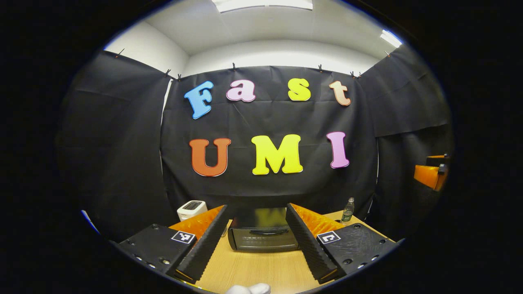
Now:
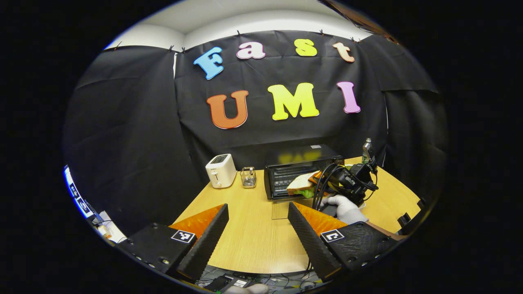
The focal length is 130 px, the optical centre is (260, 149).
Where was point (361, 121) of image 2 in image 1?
[349, 174]
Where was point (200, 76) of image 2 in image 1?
[188, 114]
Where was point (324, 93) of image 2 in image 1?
[311, 147]
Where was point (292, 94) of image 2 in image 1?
[277, 147]
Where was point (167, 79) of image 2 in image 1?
[156, 108]
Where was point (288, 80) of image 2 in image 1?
[274, 130]
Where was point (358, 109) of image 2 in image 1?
[346, 163]
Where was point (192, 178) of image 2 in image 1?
[167, 214]
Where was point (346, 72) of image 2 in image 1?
[339, 119]
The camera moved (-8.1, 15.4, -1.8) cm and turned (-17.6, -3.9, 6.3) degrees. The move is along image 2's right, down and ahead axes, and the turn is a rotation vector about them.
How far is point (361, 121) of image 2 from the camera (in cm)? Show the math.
Match in image 1: (349, 174)
Lens distortion: too large to triangulate
Depth by eye ~ 82.2 cm
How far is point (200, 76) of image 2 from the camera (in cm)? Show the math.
Match in image 1: (188, 114)
Lens distortion: too large to triangulate
Depth by eye ~ 85.3 cm
